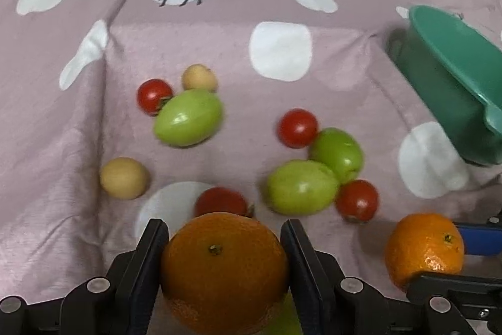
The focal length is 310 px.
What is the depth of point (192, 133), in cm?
20.1
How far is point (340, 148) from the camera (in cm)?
19.4
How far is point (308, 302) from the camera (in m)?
0.077
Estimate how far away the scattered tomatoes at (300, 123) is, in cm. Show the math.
True size ≈ 3.1 cm
Edge pixels: (285, 145), (309, 112)
Apparent size = √((309 - 285)² + (145 - 112)²) = 41 px
Distance = focal length · true size / apparent size = 310 · 3.1 / 41 = 23.4 cm
